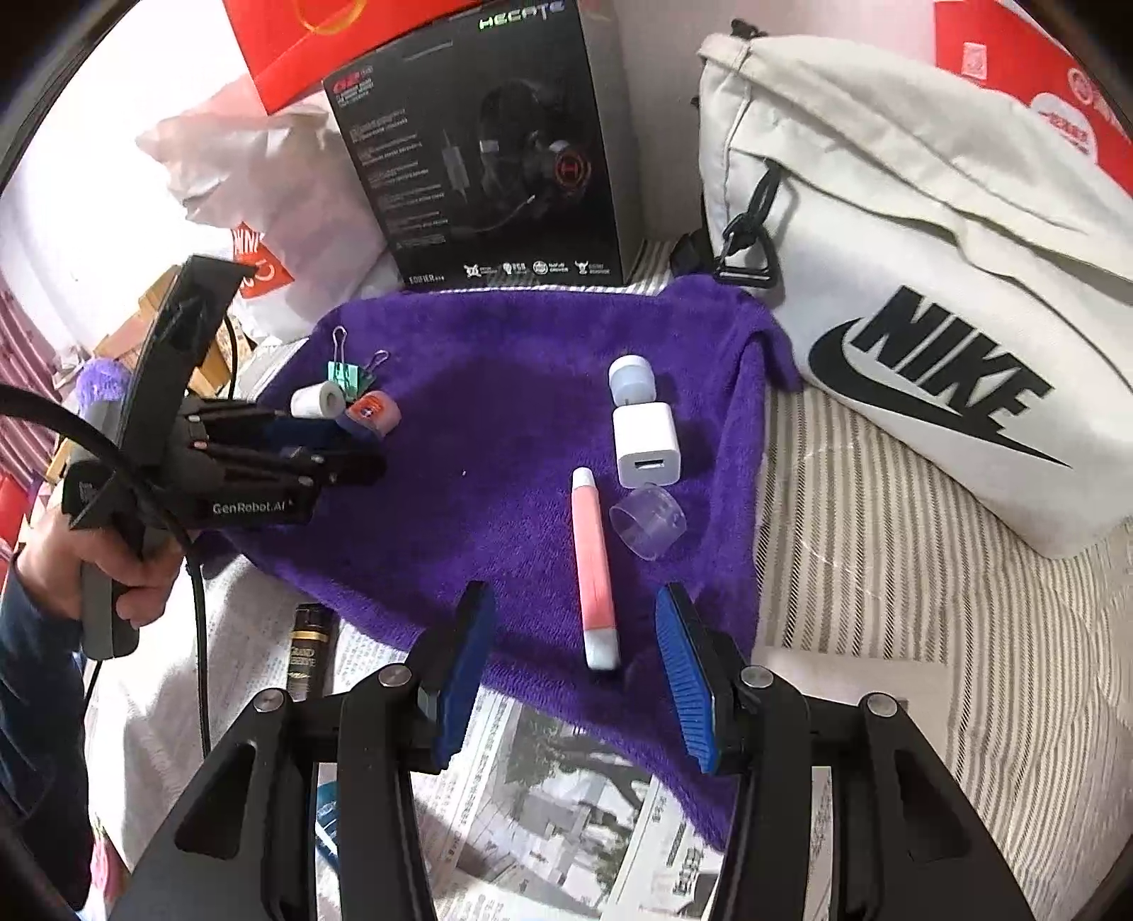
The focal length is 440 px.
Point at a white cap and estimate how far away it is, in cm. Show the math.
Pixel: (631, 375)
Edge pixels: (609, 382), (653, 377)
Size in pixels = √((653 − 609)² + (382 − 377)²) = 44 px
Actual size ≈ 2.2 cm
Distance = focal length × actual size ÷ size in pixels = 440 × 2.2 ÷ 44 = 22.0 cm
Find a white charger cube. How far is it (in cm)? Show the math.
Pixel: (646, 449)
Edge pixels: (615, 448), (677, 442)
Size in pixels = √((677 − 615)² + (448 − 442)²) = 62 px
Actual size ≈ 2.6 cm
Distance = focal length × actual size ÷ size in pixels = 440 × 2.6 ÷ 62 = 18.5 cm
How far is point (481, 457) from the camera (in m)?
0.225
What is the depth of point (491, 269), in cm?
32.4
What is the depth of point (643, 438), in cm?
18.1
